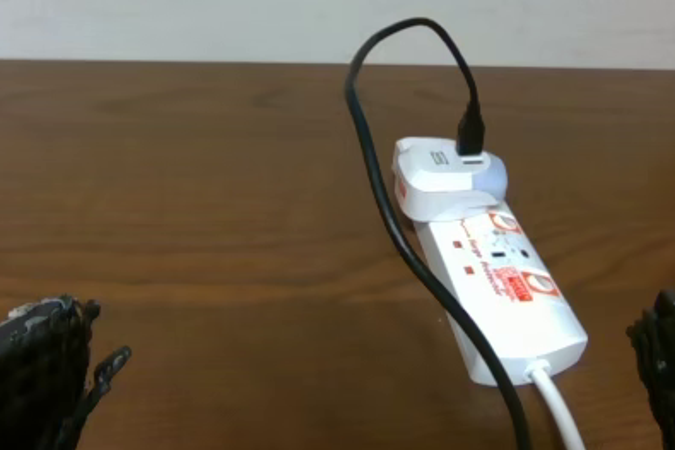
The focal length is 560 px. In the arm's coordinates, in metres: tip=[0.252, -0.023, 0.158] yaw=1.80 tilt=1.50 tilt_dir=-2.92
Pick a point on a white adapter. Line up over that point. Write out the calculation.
White adapter: at (486, 262)
Spot straight below the gripper: below the image
Error right in the image: about 0.084 m
Error up in the image: about 0.189 m
Image right, in the arm's axes = (cos(yaw), sin(yaw)) = (cos(1.80), sin(1.80)) = (-0.227, 0.974)
Image up, in the arm's axes = (-sin(yaw), cos(yaw)) = (-0.974, -0.227)
Move = error right * image right + error up * image up = 0.084 * (-0.227, 0.974) + 0.189 * (-0.974, -0.227) = (-0.203, 0.039) m
Goal = tip + move = (0.252, -0.023) + (-0.203, 0.039) = (0.049, 0.016) m
Length of the move = sqrt((-0.203)^2 + 0.039^2) = 0.207 m
Lined up before the move (within 0.02 m)? 0.207 >= 0.02, so no
